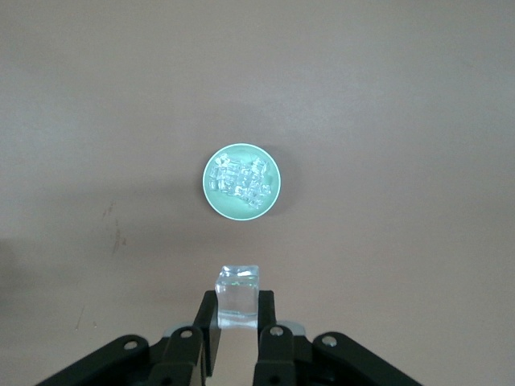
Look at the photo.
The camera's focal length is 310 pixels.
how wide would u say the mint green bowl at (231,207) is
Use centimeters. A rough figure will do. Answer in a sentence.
The mint green bowl at (231,207) measures 14 cm across.

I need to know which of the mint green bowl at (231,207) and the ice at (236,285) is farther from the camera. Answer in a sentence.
Measured from the camera, the farther of the mint green bowl at (231,207) and the ice at (236,285) is the mint green bowl.

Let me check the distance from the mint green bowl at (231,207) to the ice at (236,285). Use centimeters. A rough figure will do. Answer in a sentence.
In the real scene, the mint green bowl at (231,207) and the ice at (236,285) are separated by 41 cm, point to point.

